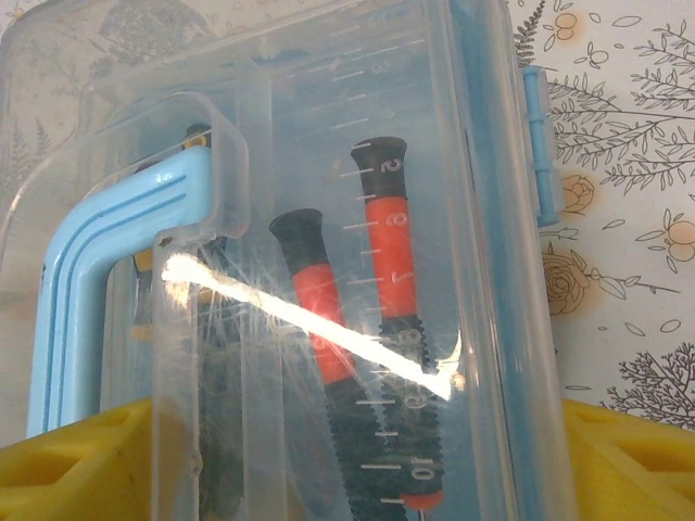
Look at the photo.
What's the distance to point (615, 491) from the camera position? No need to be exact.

0.07m

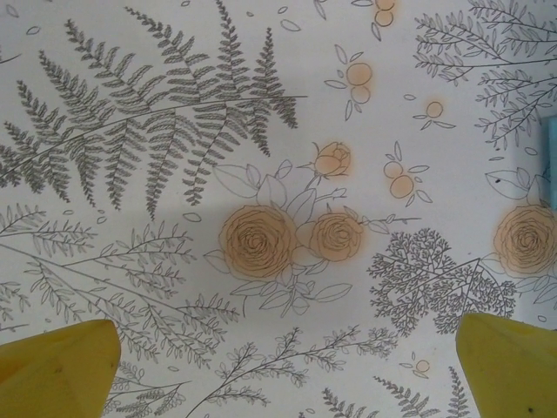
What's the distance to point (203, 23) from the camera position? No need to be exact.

0.16m

